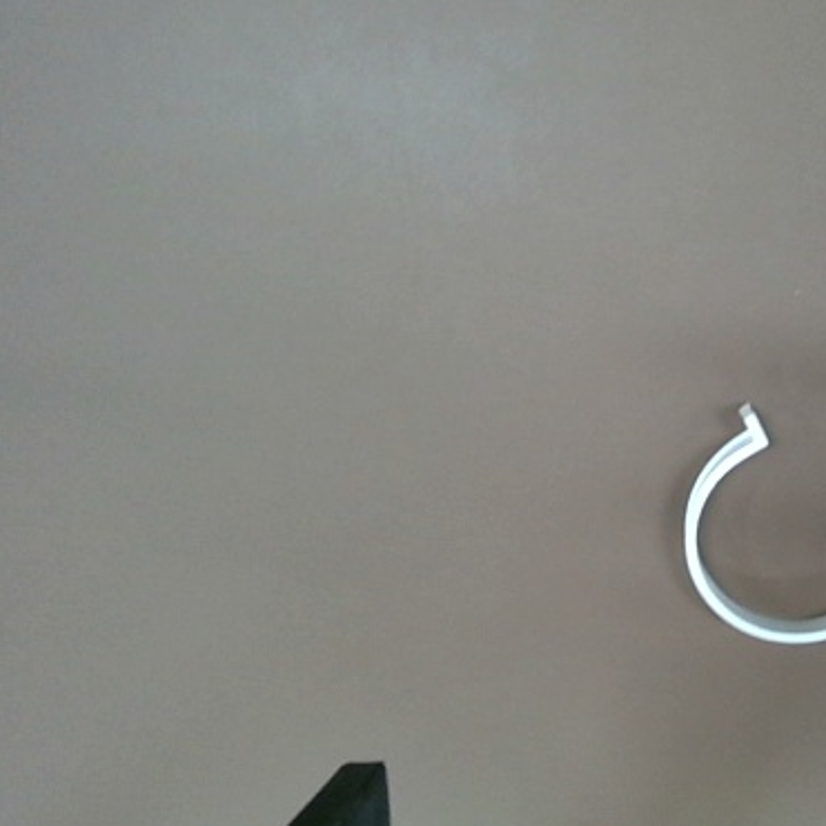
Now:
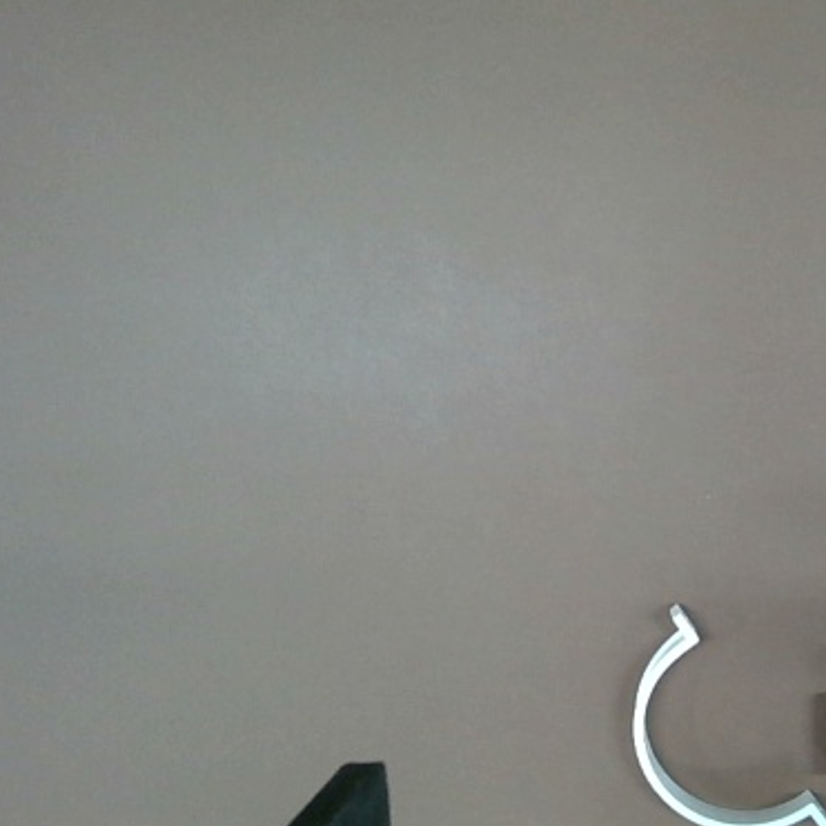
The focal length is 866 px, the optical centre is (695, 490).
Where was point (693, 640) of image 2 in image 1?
[760, 443]
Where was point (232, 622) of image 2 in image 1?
[266, 366]
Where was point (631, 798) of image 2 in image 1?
[672, 595]
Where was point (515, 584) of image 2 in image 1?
[578, 362]
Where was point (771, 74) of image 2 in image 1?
out of view
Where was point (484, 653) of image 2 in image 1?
[537, 431]
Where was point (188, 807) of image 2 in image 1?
[211, 554]
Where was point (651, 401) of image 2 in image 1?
[752, 177]
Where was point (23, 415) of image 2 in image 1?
[24, 92]
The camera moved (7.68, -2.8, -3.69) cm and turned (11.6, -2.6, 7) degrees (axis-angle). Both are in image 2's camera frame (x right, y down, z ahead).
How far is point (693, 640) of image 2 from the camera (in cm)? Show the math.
Match in image 1: (760, 443)
Lens distortion: small
With the camera's turn undone = (760, 443) rotated by (-11.6, 2.6, -7) degrees = (805, 609)
Shift in x = 805 − 693 = 112 px
Pixels from centre = 805 − 695 = 110 px
Depth = (focal length × move right − pixels from centre × move ahead) ÷ shift = (866 × 7.68 − 110 × (-3.69)) ÷ 112 = (6650.88 − (-405.9)) ÷ 112 = 7056.78 ÷ 112 = 63.0 cm
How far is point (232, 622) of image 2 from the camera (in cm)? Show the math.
Match in image 1: (266, 366)
Lens distortion: small
With the camera's turn undone = (266, 366) rotated by (-11.6, 2.6, -7) degrees = (314, 592)
Shift in x = 314 − 232 = 82 px
Pixels from centre = 314 − 695 = -381 px
Depth = (focal length × move right − pixels from centre × move ahead) ÷ shift = (866 × 7.68 − (-381) × (-3.69)) ÷ 82 = (6650.88 − 1405.89) ÷ 82 = 5244.99 ÷ 82 = 64.0 cm
